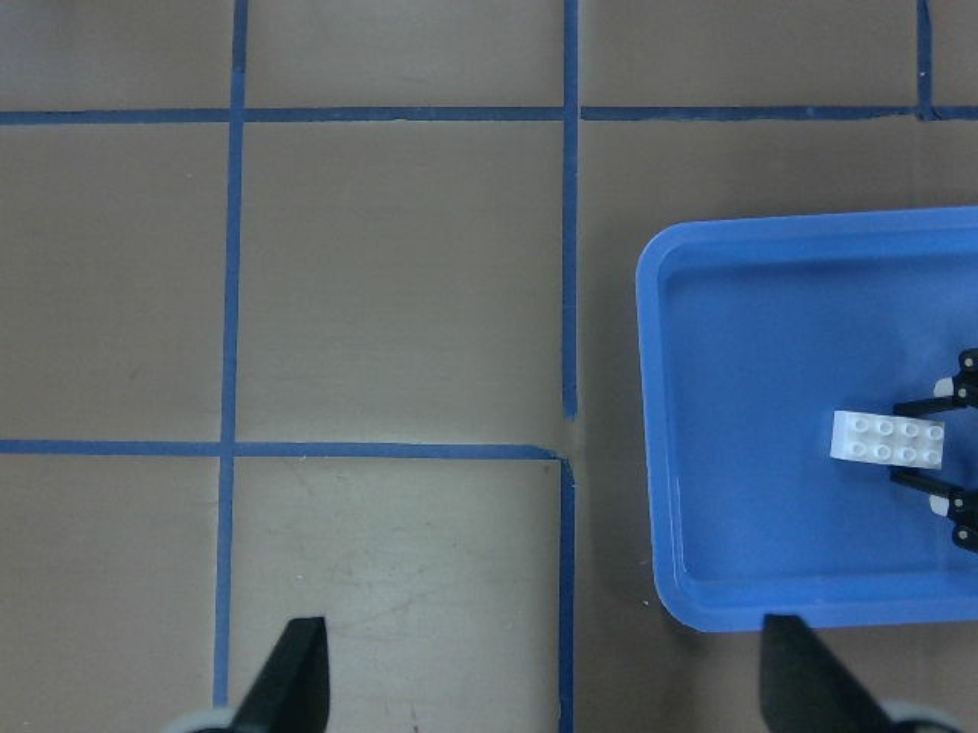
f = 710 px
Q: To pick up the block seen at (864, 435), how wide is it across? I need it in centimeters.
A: Somewhere near 3.1 cm.
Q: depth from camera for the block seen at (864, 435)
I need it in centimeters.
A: The camera is 46.6 cm from the block seen at (864, 435).
